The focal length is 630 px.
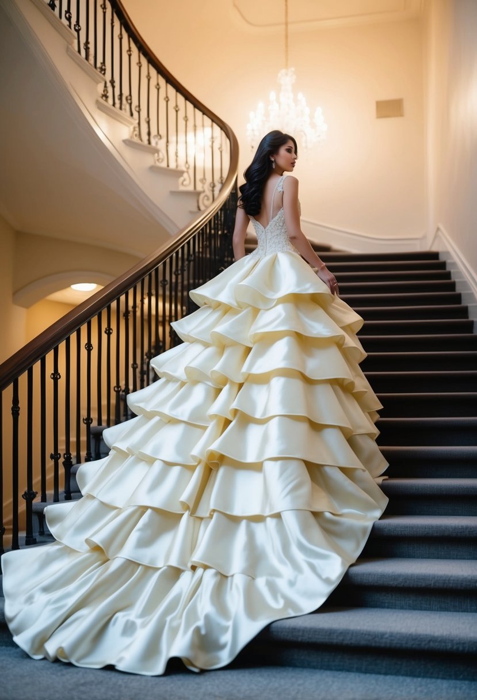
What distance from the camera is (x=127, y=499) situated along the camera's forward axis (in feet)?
8.31

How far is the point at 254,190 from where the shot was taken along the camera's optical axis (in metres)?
3.33

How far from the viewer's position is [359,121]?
8961mm

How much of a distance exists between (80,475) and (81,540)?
514 millimetres

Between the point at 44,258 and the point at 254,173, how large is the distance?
457 centimetres

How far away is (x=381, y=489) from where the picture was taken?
2877 millimetres

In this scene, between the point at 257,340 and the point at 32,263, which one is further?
the point at 32,263

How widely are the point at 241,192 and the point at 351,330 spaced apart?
996mm

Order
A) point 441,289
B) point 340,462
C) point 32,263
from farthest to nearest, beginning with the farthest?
point 32,263
point 441,289
point 340,462

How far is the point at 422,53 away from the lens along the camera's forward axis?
28.8ft

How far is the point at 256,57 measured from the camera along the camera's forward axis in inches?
370

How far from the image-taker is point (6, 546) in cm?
520

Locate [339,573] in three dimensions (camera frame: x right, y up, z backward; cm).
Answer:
(35, -77, -218)

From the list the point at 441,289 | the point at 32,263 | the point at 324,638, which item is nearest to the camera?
the point at 324,638

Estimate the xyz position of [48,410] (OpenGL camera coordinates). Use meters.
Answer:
(-2.57, -0.81, -8.55)

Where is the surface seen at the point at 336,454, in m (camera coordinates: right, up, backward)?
(0.39, -0.42, -2.52)

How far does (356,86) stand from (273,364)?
755 cm

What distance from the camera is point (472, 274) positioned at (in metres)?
4.98

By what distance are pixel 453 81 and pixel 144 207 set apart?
3125 mm

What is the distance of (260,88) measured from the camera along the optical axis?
932 centimetres

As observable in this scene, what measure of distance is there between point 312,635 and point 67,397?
1.84m

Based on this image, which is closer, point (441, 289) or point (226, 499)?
point (226, 499)

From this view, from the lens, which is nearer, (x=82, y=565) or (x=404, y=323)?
(x=82, y=565)
